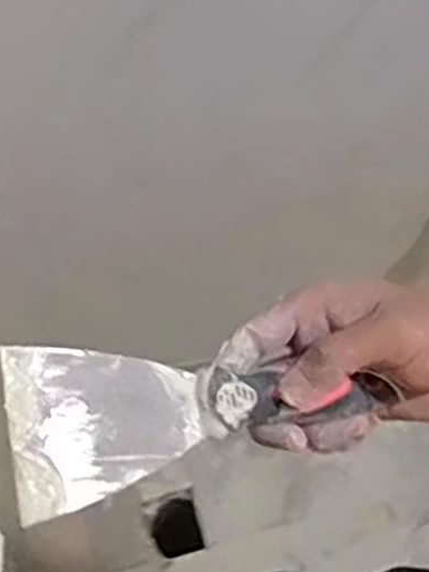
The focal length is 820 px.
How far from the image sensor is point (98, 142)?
3.258 ft

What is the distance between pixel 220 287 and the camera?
1189mm

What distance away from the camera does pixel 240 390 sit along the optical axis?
397 mm

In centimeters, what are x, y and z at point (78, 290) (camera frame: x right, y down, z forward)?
(-19.5, 0.4, 116.5)

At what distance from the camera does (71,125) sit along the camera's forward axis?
0.97 m

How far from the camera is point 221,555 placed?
150.9cm

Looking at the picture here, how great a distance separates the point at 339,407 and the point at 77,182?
0.69 meters

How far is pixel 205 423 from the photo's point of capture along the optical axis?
1.284 feet

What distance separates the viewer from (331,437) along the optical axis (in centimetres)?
42.5

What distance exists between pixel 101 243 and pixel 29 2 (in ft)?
1.29

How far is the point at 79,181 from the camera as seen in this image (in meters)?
1.04

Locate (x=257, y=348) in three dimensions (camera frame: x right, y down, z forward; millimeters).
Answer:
(22, 31, 424)

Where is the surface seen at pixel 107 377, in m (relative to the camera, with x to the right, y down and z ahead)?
(-0.049, 0.041, 0.380)

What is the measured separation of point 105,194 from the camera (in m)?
1.06

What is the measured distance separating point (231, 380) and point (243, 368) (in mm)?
26
